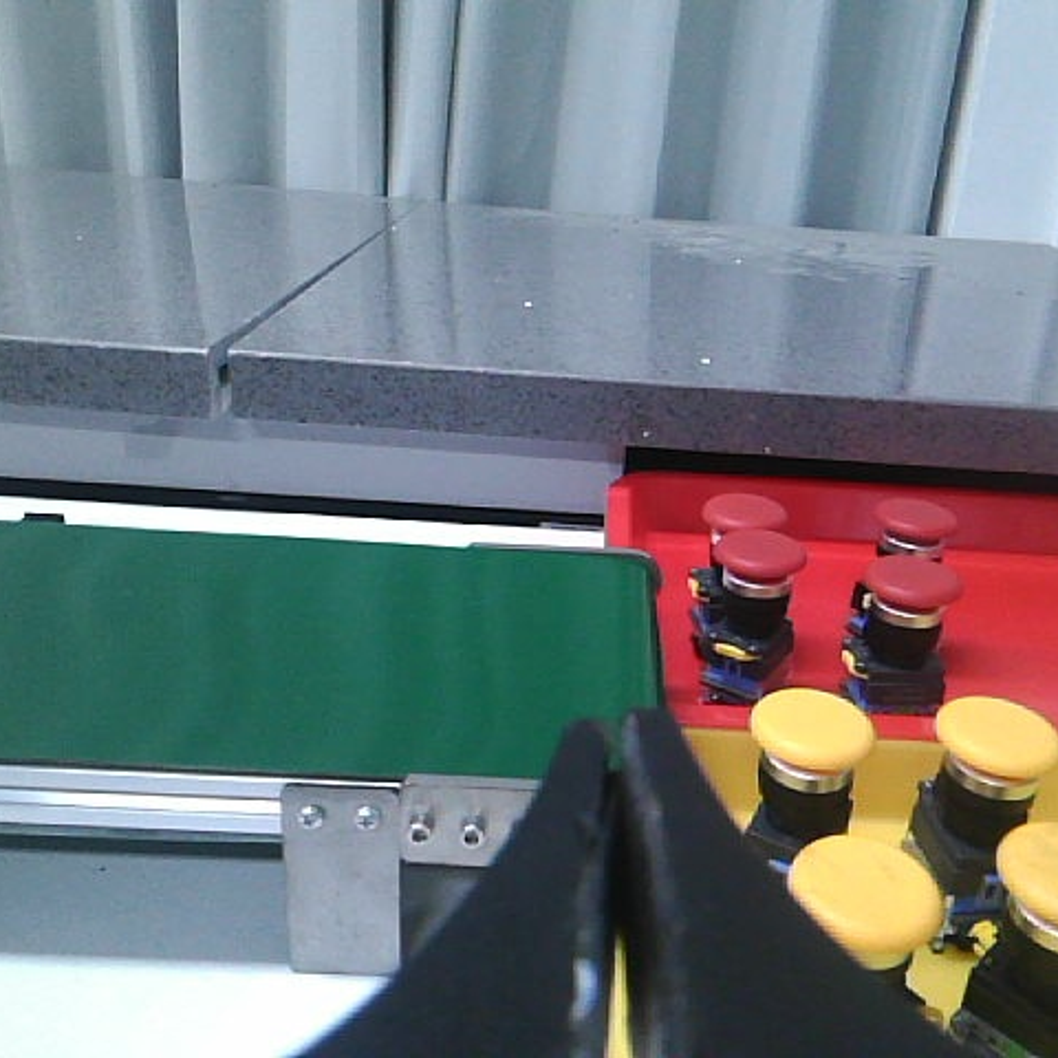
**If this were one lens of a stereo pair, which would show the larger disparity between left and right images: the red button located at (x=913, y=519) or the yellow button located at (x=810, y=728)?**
The yellow button.

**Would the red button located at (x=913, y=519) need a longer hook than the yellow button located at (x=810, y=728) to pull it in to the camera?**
Yes.

